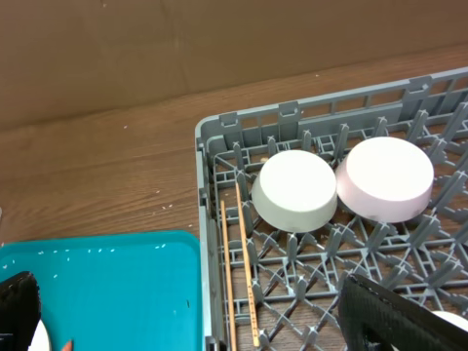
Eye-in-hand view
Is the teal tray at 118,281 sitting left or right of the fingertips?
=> left
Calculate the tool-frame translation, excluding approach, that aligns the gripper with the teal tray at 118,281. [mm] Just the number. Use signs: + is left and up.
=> [114, -294]
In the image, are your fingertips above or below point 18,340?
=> above
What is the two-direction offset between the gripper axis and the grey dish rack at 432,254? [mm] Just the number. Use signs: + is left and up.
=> [-309, -188]
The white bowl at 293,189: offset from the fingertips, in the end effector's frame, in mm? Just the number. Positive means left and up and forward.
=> [-135, -118, 296]
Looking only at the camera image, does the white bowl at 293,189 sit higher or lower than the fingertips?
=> higher
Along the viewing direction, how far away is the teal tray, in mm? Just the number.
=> 504
